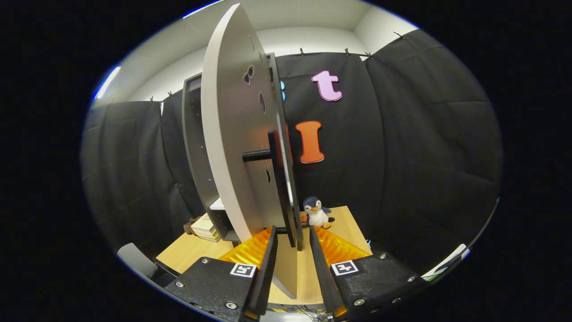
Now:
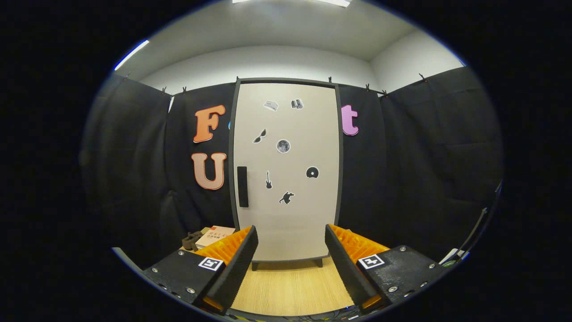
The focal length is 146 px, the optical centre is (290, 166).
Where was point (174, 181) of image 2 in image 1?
[175, 176]
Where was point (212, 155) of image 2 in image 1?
hidden
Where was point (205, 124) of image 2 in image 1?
hidden
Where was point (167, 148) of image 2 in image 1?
[164, 148]
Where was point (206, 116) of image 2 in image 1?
hidden
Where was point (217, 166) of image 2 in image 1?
hidden
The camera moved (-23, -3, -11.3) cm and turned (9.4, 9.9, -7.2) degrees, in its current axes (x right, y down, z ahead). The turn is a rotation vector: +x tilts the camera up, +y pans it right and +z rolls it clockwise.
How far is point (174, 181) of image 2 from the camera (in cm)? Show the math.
Match in image 1: (175, 176)
Lens distortion: too large to triangulate
Depth ≈ 87.9 cm
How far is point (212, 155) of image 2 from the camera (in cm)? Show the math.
Match in image 1: hidden, so can't triangulate
Depth ≈ 93.0 cm
